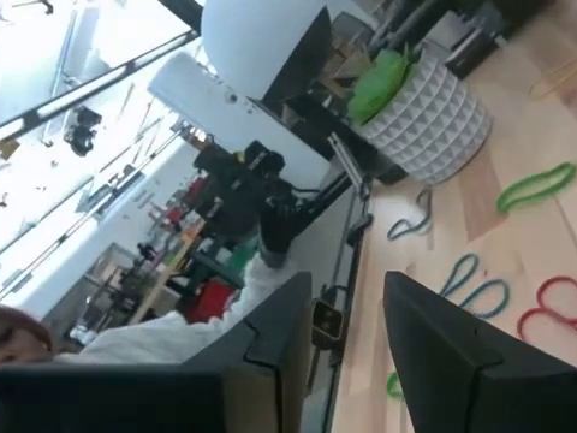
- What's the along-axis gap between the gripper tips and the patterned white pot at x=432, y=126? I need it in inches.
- About 15 inches
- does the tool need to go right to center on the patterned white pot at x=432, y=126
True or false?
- True
